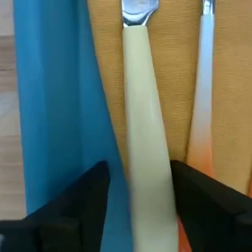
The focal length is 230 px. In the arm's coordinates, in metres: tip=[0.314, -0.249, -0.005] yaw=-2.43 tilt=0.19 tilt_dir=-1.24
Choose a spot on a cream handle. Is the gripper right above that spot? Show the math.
Cream handle: pixel (150, 203)
Spot straight below the gripper: (136, 167)
Error right in the image ~ 0.002 m
Error up in the image ~ -0.007 m
Image right, in the arm's axes = (cos(yaw), sin(yaw)) = (cos(-2.43), sin(-2.43)) = (-0.757, -0.653)
Image up, in the arm's axes = (-sin(yaw), cos(yaw)) = (0.653, -0.757)
Move = error right * image right + error up * image up = 0.002 * (-0.757, -0.653) + (-0.007) * (0.653, -0.757) = (-0.006, 0.004) m
Target = tip + move = (0.314, -0.249) + (-0.006, 0.004) = (0.308, -0.245) m
Length of the move = sqrt((-0.006)**2 + 0.004**2) = 0.007 m
Lined up (within 0.02 m)? 0.007 < 0.02, so yes
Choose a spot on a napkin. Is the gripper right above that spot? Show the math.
Napkin: pixel (232, 83)
Spot straight below the gripper: (136, 167)
Error right in the image ~ 0.038 m
Error up in the image ~ 0.040 m
Image right, in the arm's axes = (cos(yaw), sin(yaw)) = (cos(-2.43), sin(-2.43)) = (-0.757, -0.653)
Image up, in the arm's axes = (-sin(yaw), cos(yaw)) = (0.653, -0.757)
Move = error right * image right + error up * image up = 0.038 * (-0.757, -0.653) + 0.040 * (0.653, -0.757) = (-0.003, -0.055) m
Target = tip + move = (0.314, -0.249) + (-0.003, -0.055) = (0.311, -0.304) m
Length of the move = sqrt((-0.003)**2 + (-0.055)**2) = 0.055 m
Lined up (within 0.02 m)? 0.055 >= 0.02, so no
